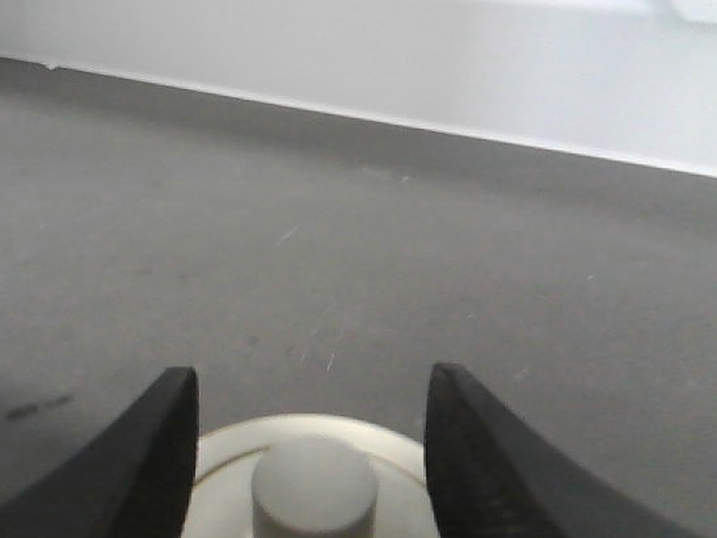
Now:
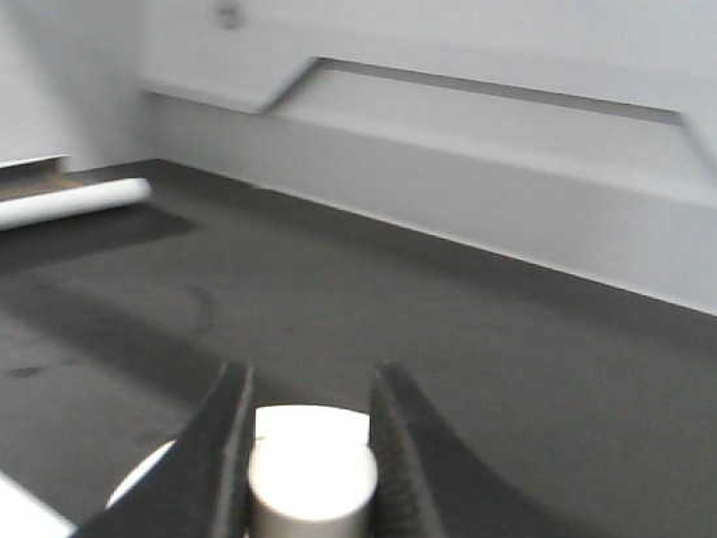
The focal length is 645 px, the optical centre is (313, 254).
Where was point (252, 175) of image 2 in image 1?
[44, 51]
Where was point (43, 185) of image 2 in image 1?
out of view
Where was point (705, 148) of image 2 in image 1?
out of view
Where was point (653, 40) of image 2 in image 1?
out of view
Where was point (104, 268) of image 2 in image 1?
out of view
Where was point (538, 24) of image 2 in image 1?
out of view
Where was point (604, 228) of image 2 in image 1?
[482, 62]
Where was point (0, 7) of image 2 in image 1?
out of view
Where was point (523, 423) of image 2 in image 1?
[312, 344]
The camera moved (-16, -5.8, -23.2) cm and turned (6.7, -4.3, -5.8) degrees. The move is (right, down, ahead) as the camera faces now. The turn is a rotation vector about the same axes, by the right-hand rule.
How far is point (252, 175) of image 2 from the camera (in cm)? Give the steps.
In image 1: (44, 51)
Lens distortion: small
With the camera's turn undone = (44, 51) rotated by (-6.7, 4.3, 5.8) degrees = (123, 113)
Shift in x = 123 - 252 = -129 px
Pixels from centre = 123 - 313 = -190 px
Depth = (focal length * move right - pixels from centre * move ahead) / shift = (645 * (-16) - (-190) * (-23.2)) / (-129) = (-10320 - 4408) / (-129) = -14728 / (-129) = 114.2 cm
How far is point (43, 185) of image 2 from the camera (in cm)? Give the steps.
In image 1: out of view, so can't triangulate
Depth ≈ 101.3 cm
